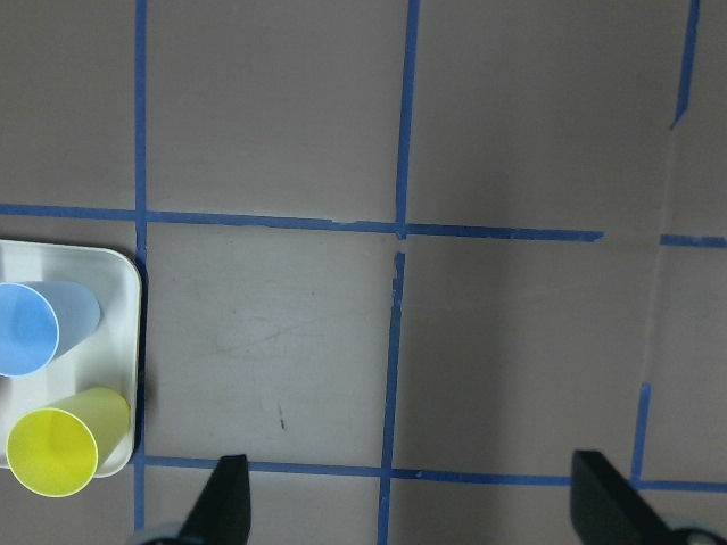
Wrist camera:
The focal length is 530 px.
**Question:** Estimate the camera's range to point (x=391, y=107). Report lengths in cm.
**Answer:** 47.3

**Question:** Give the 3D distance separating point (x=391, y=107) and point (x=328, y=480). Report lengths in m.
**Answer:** 0.359

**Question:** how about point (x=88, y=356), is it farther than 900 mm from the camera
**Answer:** No.

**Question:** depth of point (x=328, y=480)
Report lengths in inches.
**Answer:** 20.3

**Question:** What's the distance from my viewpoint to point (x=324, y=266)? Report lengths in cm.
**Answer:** 49.1

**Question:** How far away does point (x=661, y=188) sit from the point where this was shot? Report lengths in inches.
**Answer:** 18.8

